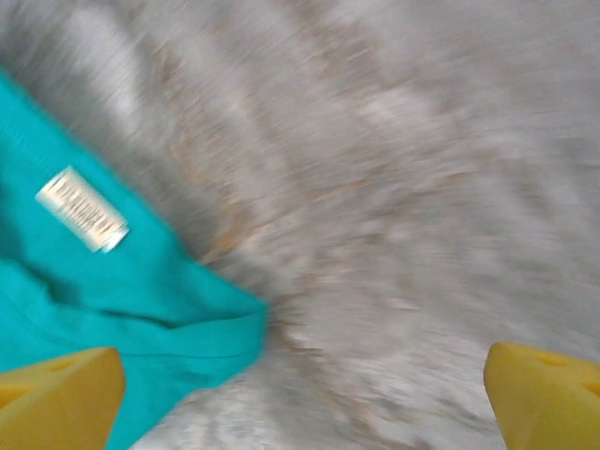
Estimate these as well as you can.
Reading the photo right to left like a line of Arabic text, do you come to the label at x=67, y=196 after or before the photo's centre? after
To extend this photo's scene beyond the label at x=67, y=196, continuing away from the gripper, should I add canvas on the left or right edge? left
